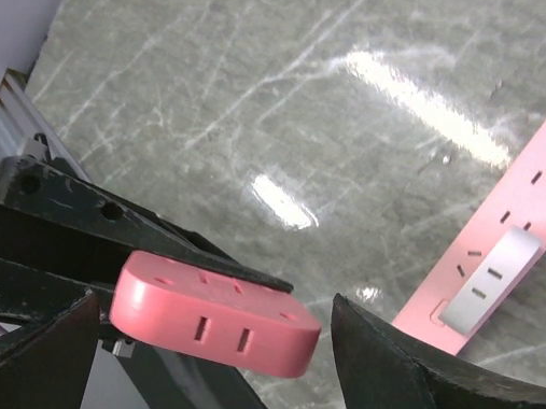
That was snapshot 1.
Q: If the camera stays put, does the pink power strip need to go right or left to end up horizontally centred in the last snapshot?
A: Right
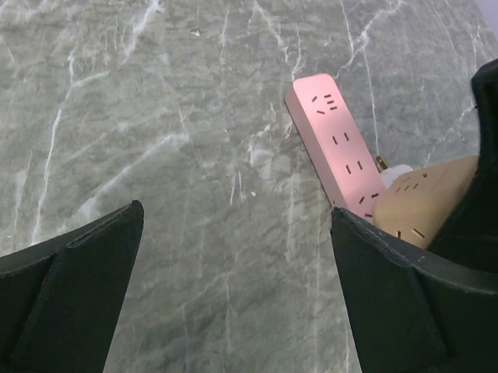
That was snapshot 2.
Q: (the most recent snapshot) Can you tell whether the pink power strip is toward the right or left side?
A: Right
